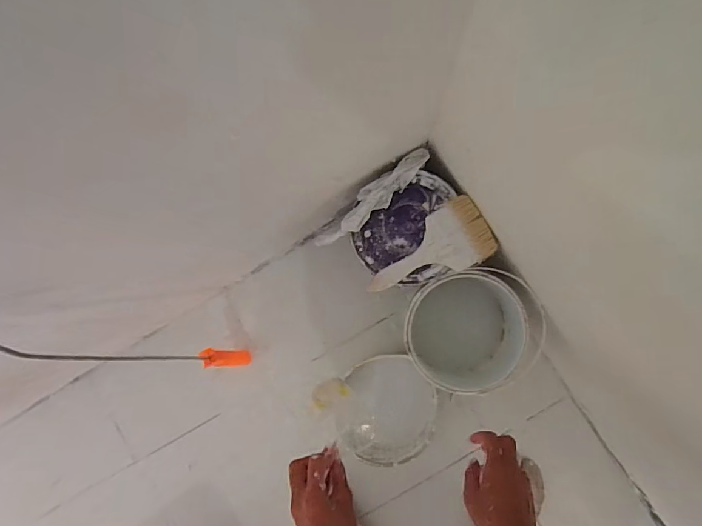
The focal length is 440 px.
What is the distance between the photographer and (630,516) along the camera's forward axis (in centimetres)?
78.9

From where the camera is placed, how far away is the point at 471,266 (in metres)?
0.638

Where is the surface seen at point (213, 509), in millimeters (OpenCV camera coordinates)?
(-263, 481, 880)

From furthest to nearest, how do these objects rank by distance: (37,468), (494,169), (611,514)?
1. (37,468)
2. (611,514)
3. (494,169)

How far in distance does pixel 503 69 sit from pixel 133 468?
0.968 metres

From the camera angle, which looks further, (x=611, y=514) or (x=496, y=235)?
(x=611, y=514)

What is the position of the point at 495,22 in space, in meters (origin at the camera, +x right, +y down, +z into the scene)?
(0.165, -0.275, 0.485)

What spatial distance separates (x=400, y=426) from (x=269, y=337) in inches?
12.05

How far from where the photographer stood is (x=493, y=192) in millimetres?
595

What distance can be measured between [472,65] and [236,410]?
73.2cm

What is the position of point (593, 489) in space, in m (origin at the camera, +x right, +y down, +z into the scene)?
(0.491, 0.459, 0.840)

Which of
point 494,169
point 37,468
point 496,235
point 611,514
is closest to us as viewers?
point 494,169

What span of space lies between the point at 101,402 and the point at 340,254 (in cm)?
54.5

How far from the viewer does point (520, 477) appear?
1.651 ft

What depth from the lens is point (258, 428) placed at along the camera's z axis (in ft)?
2.829

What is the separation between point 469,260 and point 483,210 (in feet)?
0.253

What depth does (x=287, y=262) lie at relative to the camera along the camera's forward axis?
861mm

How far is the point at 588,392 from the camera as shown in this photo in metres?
0.771

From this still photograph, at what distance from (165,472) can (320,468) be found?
0.538 meters

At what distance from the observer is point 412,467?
840 millimetres

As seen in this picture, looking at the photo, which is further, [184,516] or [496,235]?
[184,516]

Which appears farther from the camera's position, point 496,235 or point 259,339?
point 259,339

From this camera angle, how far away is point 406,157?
0.660 metres
